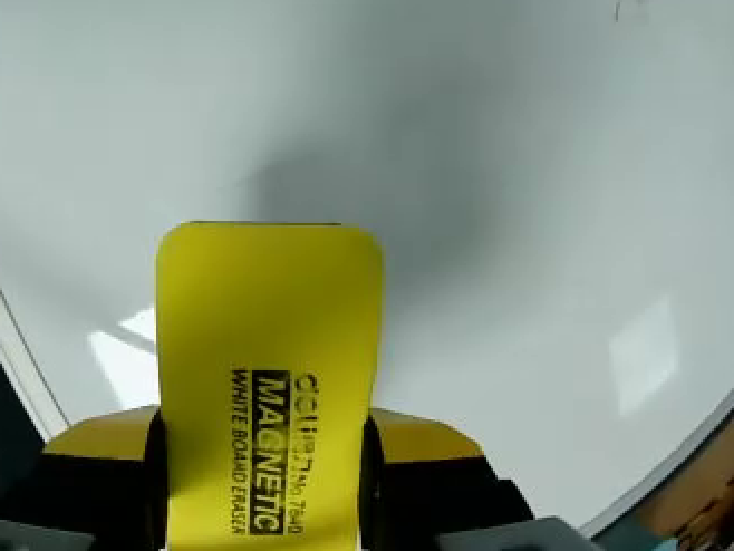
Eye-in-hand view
Along the viewing direction, how far away is the eraser near [268, 413]? Give it in centimetres. Number only. If something is missing from the image, reply absent.
9.5
Can you tell if the point at [184, 393] is more than 20 cm away from the camera? (yes/no)
No
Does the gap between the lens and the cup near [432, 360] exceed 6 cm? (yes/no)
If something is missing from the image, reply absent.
absent
Quick one: depth of the point at [607, 462]? Give it in centimetres. Number only.
23.1
